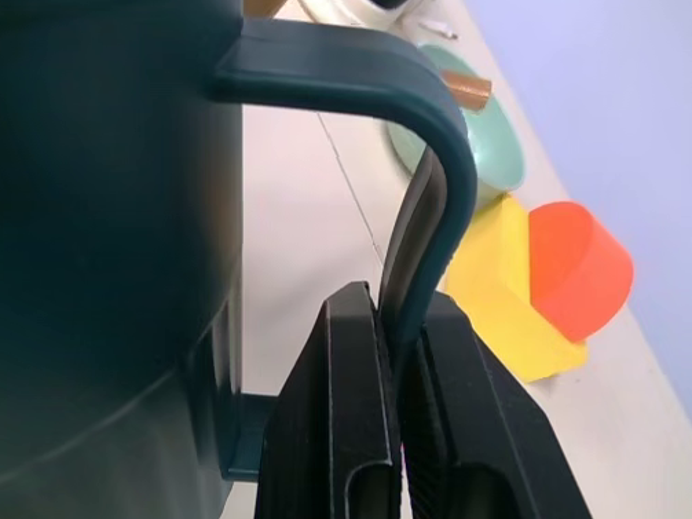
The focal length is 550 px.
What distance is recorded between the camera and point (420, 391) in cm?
6.9

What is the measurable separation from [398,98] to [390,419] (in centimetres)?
3.6

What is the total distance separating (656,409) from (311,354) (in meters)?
0.575

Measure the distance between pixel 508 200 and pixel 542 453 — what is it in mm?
347

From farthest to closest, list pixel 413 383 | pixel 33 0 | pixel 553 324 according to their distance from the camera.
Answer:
pixel 553 324
pixel 413 383
pixel 33 0

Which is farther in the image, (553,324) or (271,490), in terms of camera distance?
(553,324)

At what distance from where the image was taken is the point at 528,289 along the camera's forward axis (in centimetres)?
36.1

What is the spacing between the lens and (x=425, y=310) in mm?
72

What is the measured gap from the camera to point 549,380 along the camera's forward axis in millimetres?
426

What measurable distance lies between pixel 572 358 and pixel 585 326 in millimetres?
27

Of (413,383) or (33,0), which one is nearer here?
(33,0)

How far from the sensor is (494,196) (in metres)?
0.398

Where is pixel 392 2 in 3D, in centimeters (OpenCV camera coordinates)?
(3.7, -20.2, 43.0)

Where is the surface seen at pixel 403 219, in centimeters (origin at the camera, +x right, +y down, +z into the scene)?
(0.8, -0.6, 7.7)

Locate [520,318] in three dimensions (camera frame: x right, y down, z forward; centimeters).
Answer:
(11.5, 3.9, 36.4)

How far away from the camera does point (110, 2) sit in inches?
1.93

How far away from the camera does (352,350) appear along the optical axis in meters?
0.071

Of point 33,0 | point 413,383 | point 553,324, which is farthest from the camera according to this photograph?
point 553,324

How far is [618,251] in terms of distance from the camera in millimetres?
364

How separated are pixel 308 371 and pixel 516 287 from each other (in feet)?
0.997

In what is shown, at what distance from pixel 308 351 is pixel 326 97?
0.035 metres

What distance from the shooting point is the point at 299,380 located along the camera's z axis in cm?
7.0

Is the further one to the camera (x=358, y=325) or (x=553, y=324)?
(x=553, y=324)
